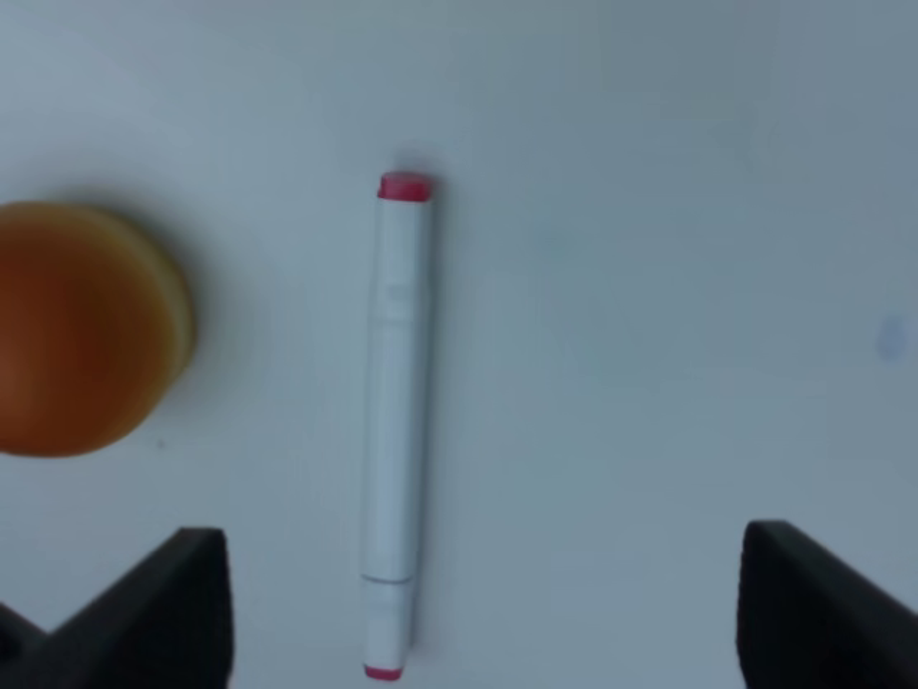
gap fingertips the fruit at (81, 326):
13cm
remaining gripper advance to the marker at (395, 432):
11cm
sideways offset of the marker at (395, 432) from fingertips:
left: 2cm
